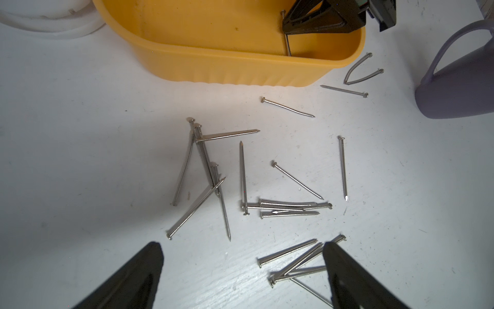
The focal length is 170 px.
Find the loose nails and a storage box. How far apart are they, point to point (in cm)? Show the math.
Loose nails: pixel (289, 207), depth ≈ 19.4 cm
Storage box: pixel (241, 70), depth ≈ 16.6 cm
Difference in the image plane ≈ 14.2 cm
Depth difference = 19.4 - 16.6 = 2.8 cm
Distance = √(difference in the image plane² + depth difference²) = √(14.2² + 2.8²) = 14.5 cm
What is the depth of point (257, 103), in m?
0.210
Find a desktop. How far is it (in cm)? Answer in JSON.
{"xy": [80, 133], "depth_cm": 16.1}
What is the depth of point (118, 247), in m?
0.154
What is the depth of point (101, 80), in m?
0.172
